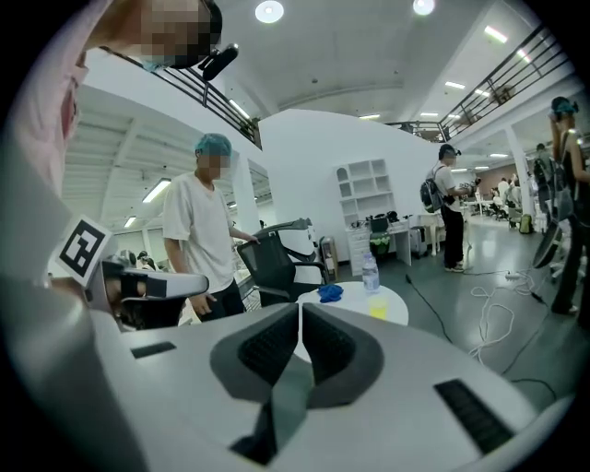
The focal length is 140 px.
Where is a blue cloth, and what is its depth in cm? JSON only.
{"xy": [328, 292], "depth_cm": 61.8}
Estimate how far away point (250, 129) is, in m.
2.651
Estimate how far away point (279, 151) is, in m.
2.655
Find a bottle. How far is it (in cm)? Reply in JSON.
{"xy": [370, 265], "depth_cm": 53.4}
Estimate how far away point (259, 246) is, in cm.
139.3
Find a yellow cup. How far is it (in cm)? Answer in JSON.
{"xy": [378, 302], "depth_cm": 39.1}
